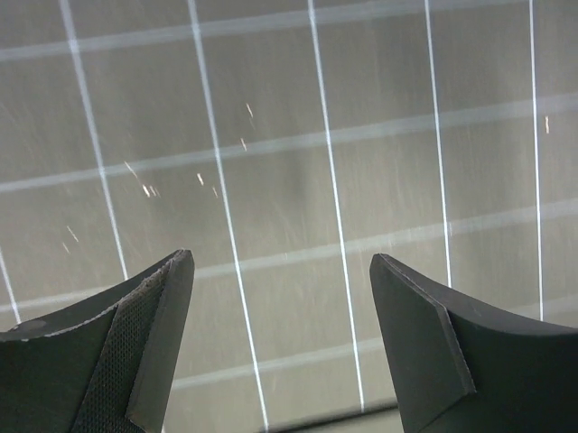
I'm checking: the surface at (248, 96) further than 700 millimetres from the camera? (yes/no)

No.

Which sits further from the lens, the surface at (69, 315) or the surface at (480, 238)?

The surface at (480, 238).

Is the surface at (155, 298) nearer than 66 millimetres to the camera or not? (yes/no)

No.

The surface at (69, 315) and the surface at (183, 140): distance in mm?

259 millimetres.

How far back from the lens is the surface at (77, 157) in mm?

313 millimetres.

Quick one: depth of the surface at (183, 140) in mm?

320 millimetres.

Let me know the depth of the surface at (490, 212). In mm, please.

363 millimetres.

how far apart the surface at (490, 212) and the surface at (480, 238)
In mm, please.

29 millimetres.

